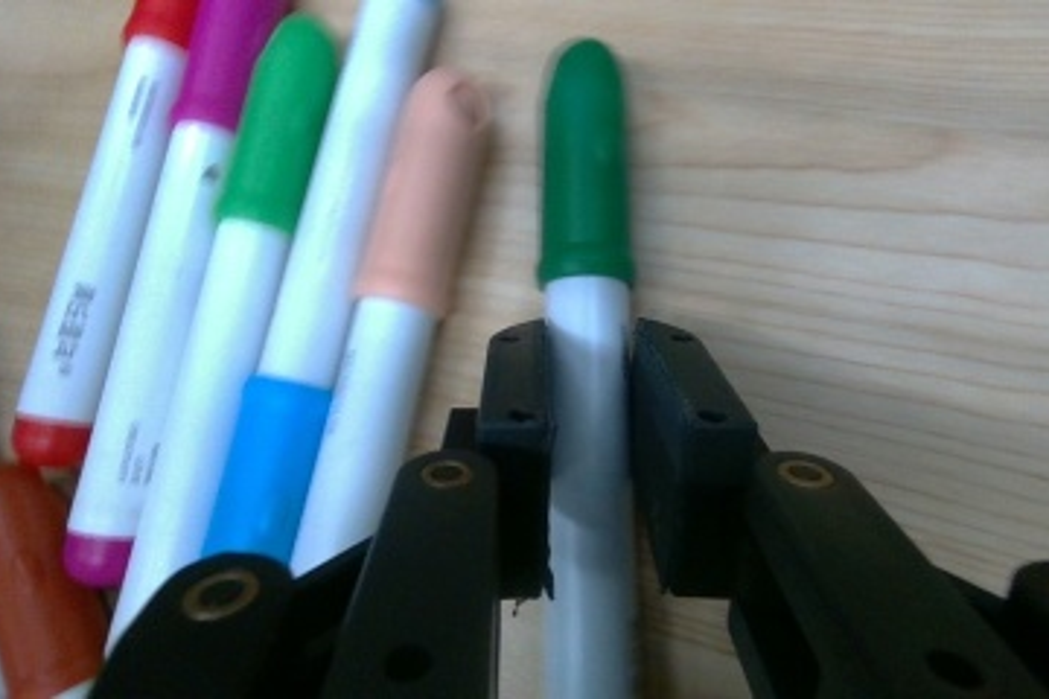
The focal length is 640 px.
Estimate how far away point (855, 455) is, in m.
0.105
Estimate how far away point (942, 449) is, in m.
0.102
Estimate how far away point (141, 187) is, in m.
0.132
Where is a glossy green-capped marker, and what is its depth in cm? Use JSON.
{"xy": [584, 190], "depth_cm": 9.6}
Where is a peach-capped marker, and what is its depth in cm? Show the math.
Location: (406, 278)
Opposite edges: (353, 317), (432, 336)
Apparent span = √((432 − 353)² + (336 − 317)²) = 81 px
Real span ≈ 1.4 cm
Distance = focal length × real span / apparent span = 640 × 1.4 / 81 = 11.1 cm
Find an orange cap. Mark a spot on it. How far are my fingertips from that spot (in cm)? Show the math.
Where the fingertips would meet: at (576, 386), depth ≈ 11.2 cm
Orange cap: at (444, 126), depth ≈ 11.5 cm
Ahead = object depth − fingertip depth = 11.5 − 11.2 = 0.3 cm
Right of the fingertips ≈ -2.4 cm
Down from the fingertips ≈ -4.7 cm
Total distance = √(ahead² + right² + down²) = √(0.3² + (-2.4)² + (-4.7)²) = 5.3 cm
